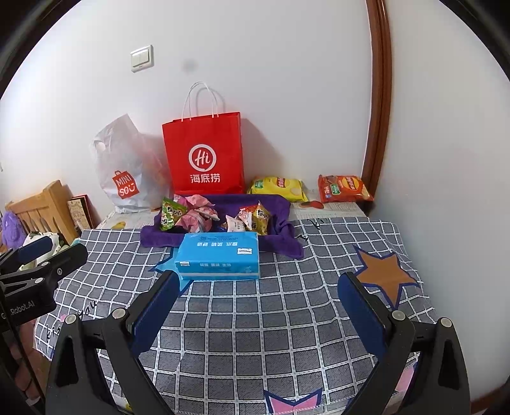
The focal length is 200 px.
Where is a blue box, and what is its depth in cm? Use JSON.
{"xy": [211, 255], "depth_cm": 34.1}
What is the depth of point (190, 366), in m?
0.21
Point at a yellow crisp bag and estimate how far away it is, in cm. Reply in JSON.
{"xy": [287, 188], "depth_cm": 62.2}
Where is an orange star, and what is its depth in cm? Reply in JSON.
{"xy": [383, 273], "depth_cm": 34.8}
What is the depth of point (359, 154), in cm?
64.1
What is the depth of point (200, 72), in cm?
46.9
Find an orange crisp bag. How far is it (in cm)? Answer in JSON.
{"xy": [333, 188], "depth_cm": 62.2}
